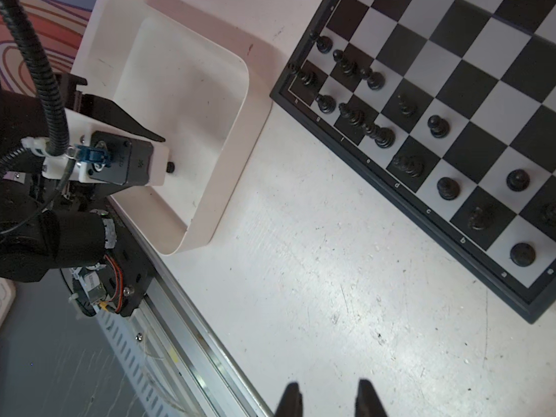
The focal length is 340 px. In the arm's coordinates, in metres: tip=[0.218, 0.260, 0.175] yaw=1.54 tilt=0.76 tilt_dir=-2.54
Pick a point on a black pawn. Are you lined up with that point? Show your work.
Black pawn: pixel (522, 252)
Going straight down, the gripper lands at: (437, 310)
Offset right in the image ≈ 0.053 m
Offset up in the image ≈ 0.038 m
Image right, in the arm's axes = (cos(yaw), sin(yaw)) = (cos(1.54), sin(1.54)) = (0.031, 1.000)
Image up, in the arm's axes = (-sin(yaw), cos(yaw)) = (-1.000, 0.031)
Move = offset right × image right + offset up × image up = 0.053 × (0.031, 1.000) + 0.038 × (-1.000, 0.031) = (-0.036, 0.054) m
New position = tip + move = (0.218, 0.260) + (-0.036, 0.054) = (0.182, 0.314) m
Length of the move = √((-0.036)² + 0.054²) = 0.065 m
Lined up (within 0.02 m)? 0.065 ≥ 0.02, so no
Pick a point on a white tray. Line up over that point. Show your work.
White tray: pixel (172, 77)
Going straight down, the gripper lands at: (437, 310)
Offset right in the image ≈ -0.285 m
Offset up in the image ≈ 0.227 m
Image right, in the arm's axes = (cos(yaw), sin(yaw)) = (cos(1.54), sin(1.54)) = (0.031, 1.000)
Image up, in the arm's axes = (-sin(yaw), cos(yaw)) = (-1.000, 0.031)
Move = offset right × image right + offset up × image up = -0.285 × (0.031, 1.000) + 0.227 × (-1.000, 0.031) = (-0.236, -0.278) m
New position = tip + move = (0.218, 0.260) + (-0.236, -0.278) = (-0.018, -0.018) m
Length of the move = √((-0.236)² + (-0.278)²) = 0.365 m
Lined up already (within 0.02 m)? 0.365 ≥ 0.02, so no
